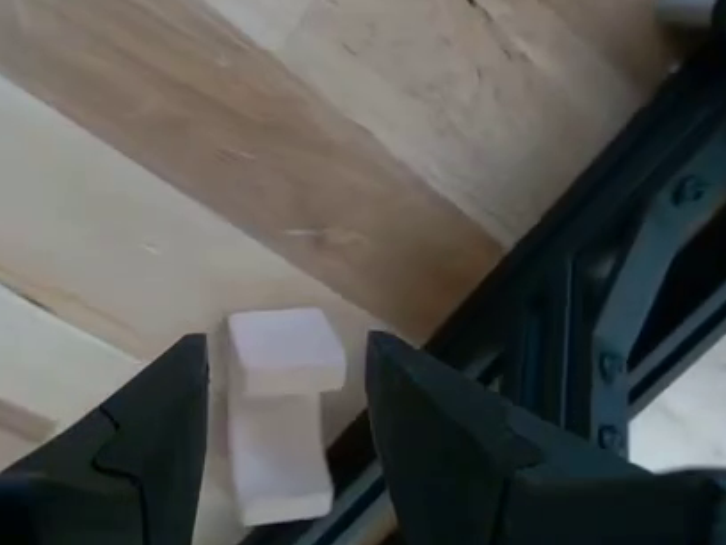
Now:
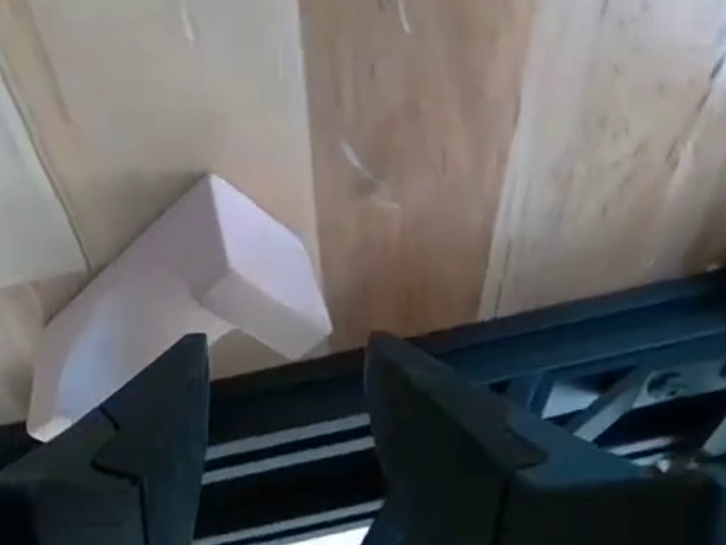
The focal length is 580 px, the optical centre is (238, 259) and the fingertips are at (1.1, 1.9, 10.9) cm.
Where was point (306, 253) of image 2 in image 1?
[322, 312]
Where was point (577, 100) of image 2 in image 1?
[397, 93]
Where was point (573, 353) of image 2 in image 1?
[583, 225]
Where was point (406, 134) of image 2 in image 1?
[315, 197]
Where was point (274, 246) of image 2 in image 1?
[285, 330]
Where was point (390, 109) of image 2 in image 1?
[288, 195]
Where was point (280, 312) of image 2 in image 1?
[292, 374]
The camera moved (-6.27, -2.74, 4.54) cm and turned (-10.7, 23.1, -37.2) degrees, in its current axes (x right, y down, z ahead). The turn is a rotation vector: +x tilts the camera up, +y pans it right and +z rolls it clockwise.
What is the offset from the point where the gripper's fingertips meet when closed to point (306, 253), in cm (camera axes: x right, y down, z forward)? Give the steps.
Match in image 1: (322, 312)
Lens distortion: small
Corrected for the turn = (322, 312) rotated by (10.7, -23.1, 37.2) degrees = (84, 175)
Disparity in x = 84 − 306 = -222 px
Pixels from centre = 84 − 238 = -154 px
Depth = (focal length × move right − pixels from centre × move ahead) ÷ disparity = (580 × (-6.27) − (-154) × 4.54) ÷ (-222) = (-3636.6 − (-699.16)) ÷ (-222) = -2937.44 ÷ (-222) = 13.2 cm
Right of the camera = (x − centre x) × depth ÷ focal length = (306 − 238) × 13.2 ÷ 580 = 1.5 cm
Down from the camera = (y − centre y) × depth ÷ focal length = (253 − 259) × 13.2 ÷ 580 = -0.1 cm
Offset = (right, down, depth) − fingertips = (1.5, -0.1, 13.2) − (1.1, 1.9, 10.9) = (0.4, -2.0, 2.3) cm
Would closing now pinch that exact spot? no
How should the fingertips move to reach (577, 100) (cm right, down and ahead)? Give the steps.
Match in image 1: (397, 93)
Lens distortion: small
Corrected for the turn = (397, 93) rotated by (10.7, -23.1, 37.2) degrees = (278, 49)
Disparity in x = 278 − 577 = -299 px
Pixels from centre = 278 − 238 = 40 px
Depth = (focal length × move right − pixels from centre × move ahead) ÷ disparity = (580 × (-6.27) − 40 × 4.54) ÷ (-299) = (-3636.6 − 181.6) ÷ (-299) = -3818.2 ÷ (-299) = 12.8 cm
Right of the camera = (x − centre x) × depth ÷ focal length = (577 − 238) × 12.8 ÷ 580 = 7.5 cm
Down from the camera = (y − centre y) × depth ÷ focal length = (100 − 259) × 12.8 ÷ 580 = -3.5 cm
Offset = (right, down, depth) − fingertips = (7.5, -3.5, 12.8) − (1.1, 1.9, 10.9) = (6.4, -5.4, 1.9) cm
Would closing now pinch that exact spot? no
